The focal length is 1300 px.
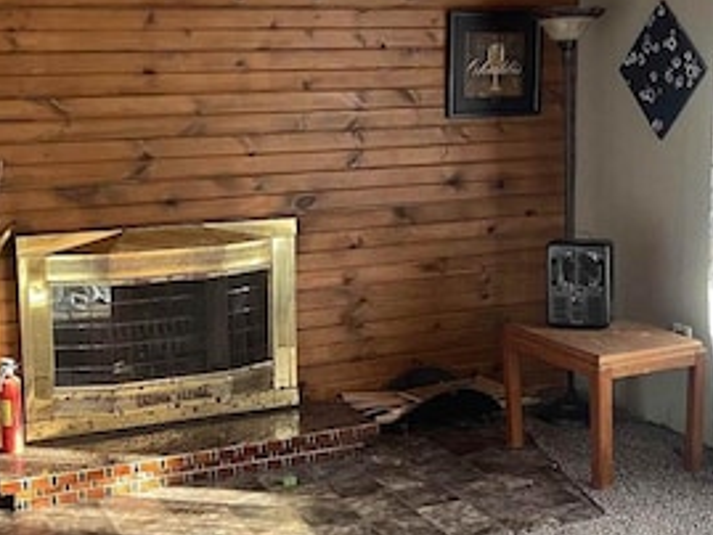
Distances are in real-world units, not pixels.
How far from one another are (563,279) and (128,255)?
5.40 ft

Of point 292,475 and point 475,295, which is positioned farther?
point 475,295

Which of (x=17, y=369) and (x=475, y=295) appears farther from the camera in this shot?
(x=475, y=295)

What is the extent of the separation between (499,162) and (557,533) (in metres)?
1.93

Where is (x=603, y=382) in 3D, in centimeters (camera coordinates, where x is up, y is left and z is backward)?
(-40, -86, -454)

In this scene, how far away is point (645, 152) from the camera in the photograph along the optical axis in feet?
17.4

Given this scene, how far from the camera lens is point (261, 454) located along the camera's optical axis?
193 inches

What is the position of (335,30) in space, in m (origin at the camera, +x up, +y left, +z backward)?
(0.96, 0.08, -5.22)

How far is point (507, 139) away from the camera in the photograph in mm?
5652

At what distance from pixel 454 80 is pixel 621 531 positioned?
208 cm

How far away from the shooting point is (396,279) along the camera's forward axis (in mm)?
5532

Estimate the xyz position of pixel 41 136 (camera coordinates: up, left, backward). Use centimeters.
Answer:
(48, 115, -475)

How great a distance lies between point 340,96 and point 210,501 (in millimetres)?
1724

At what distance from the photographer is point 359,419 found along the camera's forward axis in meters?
5.16

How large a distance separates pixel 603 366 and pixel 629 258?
1.10 metres

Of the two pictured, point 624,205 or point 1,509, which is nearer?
point 1,509

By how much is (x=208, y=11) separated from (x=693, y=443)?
2.44m

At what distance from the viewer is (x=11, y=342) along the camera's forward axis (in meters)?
4.84

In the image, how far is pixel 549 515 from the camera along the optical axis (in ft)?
14.5

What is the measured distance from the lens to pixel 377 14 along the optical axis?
5.28 metres

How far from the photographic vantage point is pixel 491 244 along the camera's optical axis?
5711 millimetres
